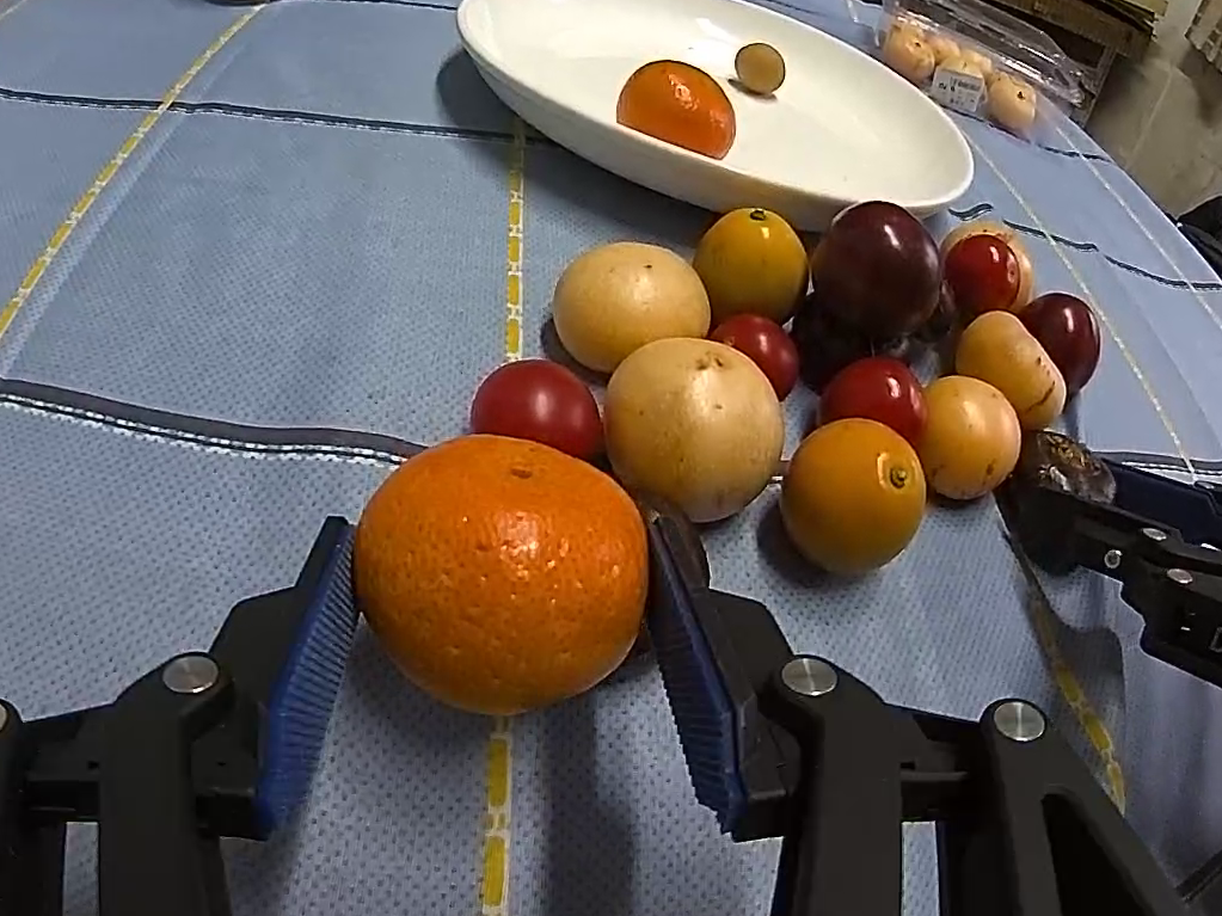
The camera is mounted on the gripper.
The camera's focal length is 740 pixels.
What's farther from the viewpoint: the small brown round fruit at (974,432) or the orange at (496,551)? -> The small brown round fruit
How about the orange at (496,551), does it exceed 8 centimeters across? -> No
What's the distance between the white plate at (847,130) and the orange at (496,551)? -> 34.5 centimeters
